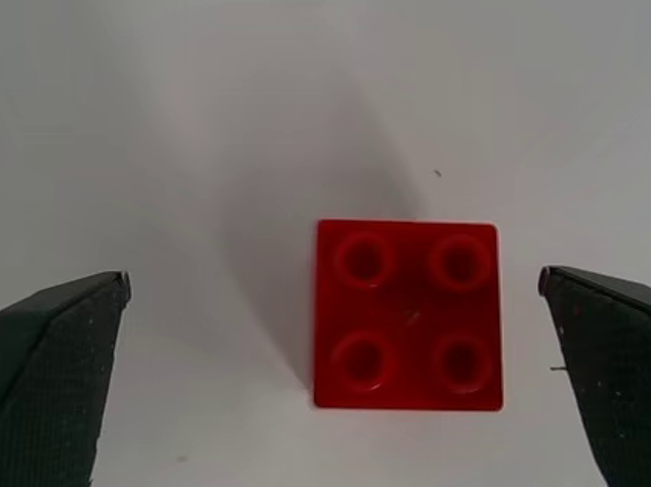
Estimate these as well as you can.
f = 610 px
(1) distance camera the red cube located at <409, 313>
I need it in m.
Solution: 0.103 metres
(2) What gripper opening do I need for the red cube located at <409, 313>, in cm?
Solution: 3.2 centimetres
